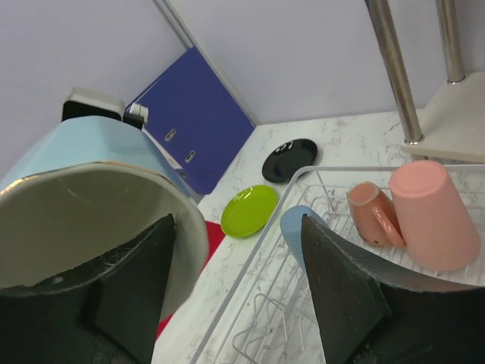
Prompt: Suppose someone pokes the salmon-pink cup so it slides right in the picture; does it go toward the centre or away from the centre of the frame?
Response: Away from the centre.

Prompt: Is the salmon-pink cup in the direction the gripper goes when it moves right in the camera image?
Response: Yes.

